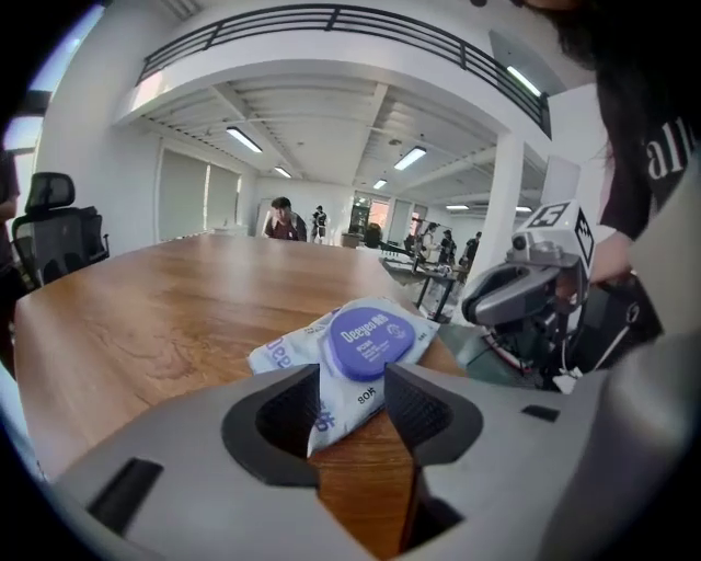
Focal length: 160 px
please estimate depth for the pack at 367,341 15.5 cm.
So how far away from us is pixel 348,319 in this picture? 18.1 cm.
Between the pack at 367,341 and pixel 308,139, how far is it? 411.4 cm.
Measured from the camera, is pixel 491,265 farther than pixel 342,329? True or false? True.
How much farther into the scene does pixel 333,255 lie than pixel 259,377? 59.5 cm.
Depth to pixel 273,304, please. 24.6 cm.
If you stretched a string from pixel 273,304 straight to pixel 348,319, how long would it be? 13.8 cm.
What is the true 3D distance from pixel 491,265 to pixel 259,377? 220.3 cm.
